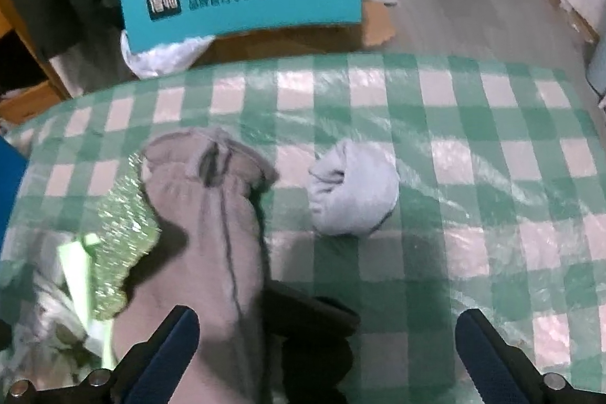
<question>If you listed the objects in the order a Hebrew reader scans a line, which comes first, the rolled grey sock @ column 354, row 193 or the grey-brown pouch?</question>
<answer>The rolled grey sock.</answer>
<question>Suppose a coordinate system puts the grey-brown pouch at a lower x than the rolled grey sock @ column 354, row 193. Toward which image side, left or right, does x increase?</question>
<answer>Right.</answer>
